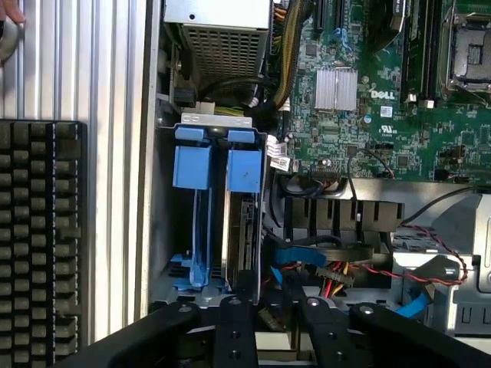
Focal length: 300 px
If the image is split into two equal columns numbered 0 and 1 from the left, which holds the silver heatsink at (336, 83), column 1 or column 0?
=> Column 1.
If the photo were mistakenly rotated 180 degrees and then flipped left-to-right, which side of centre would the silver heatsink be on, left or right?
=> Right.
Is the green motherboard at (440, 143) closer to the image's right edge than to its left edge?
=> Yes.
